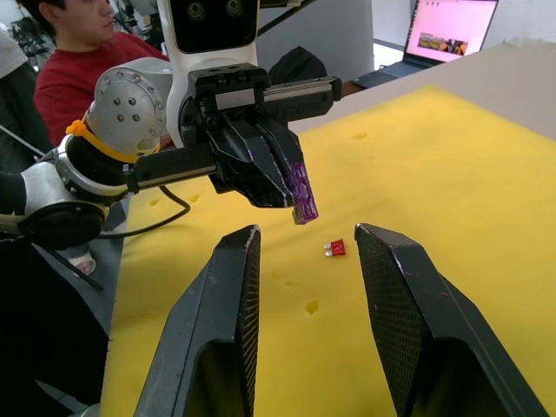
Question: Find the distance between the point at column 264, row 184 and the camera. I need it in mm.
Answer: 119 mm

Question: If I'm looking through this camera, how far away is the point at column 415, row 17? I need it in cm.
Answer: 126.4 cm

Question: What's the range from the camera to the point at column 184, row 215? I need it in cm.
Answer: 42.5 cm

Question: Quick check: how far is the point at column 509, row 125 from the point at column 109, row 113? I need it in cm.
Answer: 45.1 cm

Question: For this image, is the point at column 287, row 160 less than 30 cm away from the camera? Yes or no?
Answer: yes

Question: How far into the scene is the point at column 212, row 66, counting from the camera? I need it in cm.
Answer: 17.3 cm

